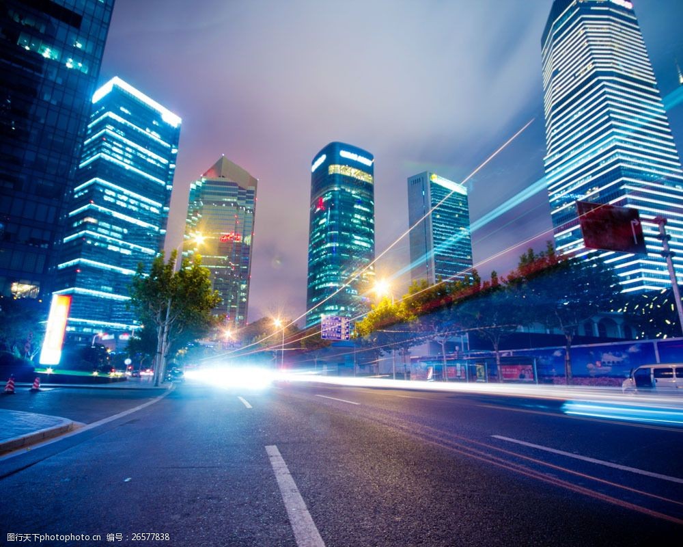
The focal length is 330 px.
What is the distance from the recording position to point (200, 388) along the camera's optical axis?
998 inches

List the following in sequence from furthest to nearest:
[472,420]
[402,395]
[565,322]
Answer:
[565,322]
[402,395]
[472,420]

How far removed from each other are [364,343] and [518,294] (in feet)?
107

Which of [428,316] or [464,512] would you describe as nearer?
[464,512]

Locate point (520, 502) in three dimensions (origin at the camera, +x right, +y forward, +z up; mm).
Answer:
(1796, 3350, -2305)

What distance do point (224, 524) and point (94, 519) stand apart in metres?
1.15

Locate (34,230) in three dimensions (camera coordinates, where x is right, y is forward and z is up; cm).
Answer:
(-5476, 5941, 774)

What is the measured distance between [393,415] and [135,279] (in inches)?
1142

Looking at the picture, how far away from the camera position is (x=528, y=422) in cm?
848

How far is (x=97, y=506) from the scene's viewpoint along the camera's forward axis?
10.4ft

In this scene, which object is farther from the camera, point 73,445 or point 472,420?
point 472,420

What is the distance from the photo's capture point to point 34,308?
45.4 m

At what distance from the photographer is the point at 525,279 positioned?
32719 millimetres

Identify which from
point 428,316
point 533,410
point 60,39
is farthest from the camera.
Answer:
point 60,39

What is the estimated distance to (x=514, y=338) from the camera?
1592 inches

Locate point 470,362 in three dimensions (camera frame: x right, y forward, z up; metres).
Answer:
(15.06, 38.97, -10.35)

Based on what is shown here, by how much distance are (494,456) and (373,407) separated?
639 cm

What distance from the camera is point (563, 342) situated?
42906 mm

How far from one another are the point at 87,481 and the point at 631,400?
17.3 m

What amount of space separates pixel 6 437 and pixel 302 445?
509 cm

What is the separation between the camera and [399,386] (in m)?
30.6

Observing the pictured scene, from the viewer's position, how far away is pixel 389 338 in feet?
163

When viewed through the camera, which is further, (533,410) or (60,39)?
(60,39)
